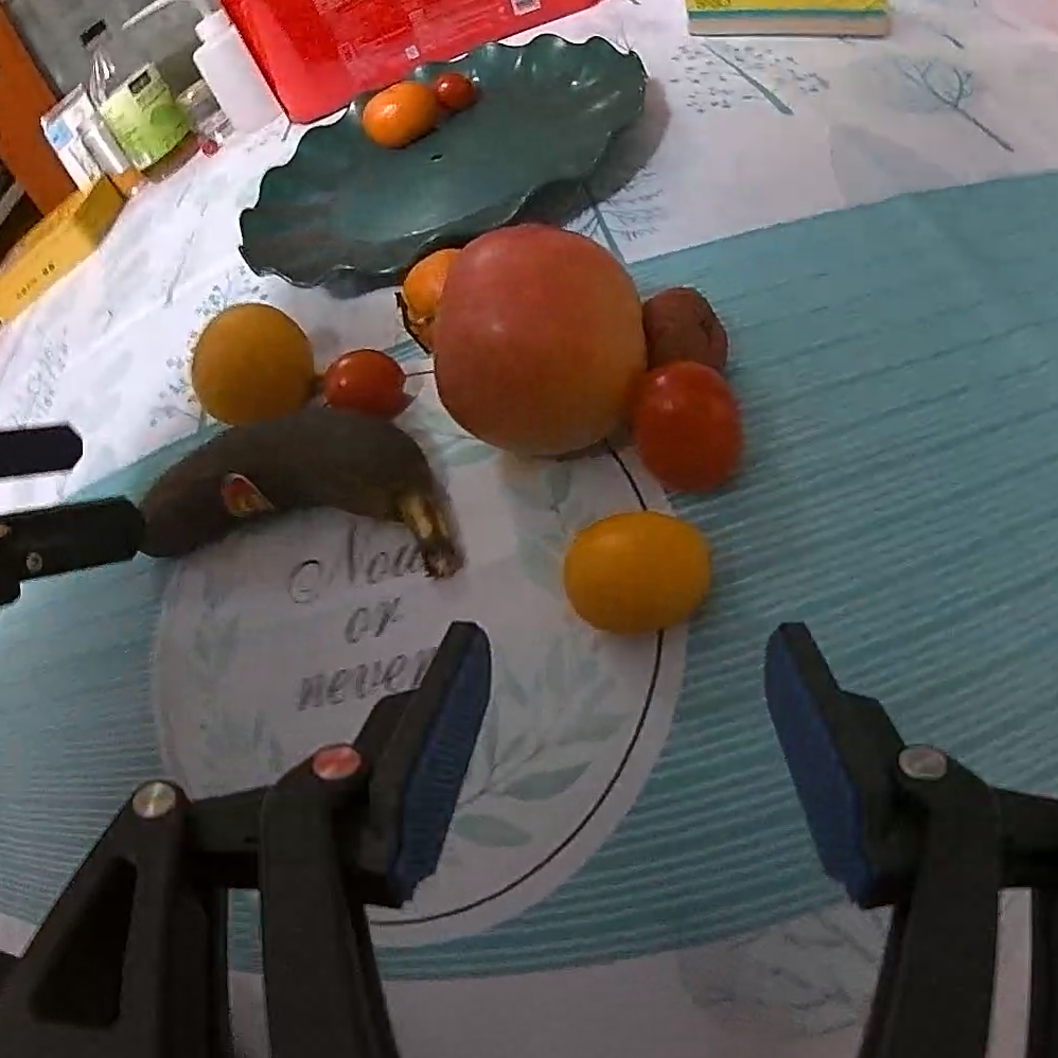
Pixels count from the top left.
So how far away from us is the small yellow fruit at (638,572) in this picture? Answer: Around 15.7 centimeters
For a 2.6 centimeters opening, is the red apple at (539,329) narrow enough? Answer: No
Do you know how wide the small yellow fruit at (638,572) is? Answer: Around 3.7 centimeters
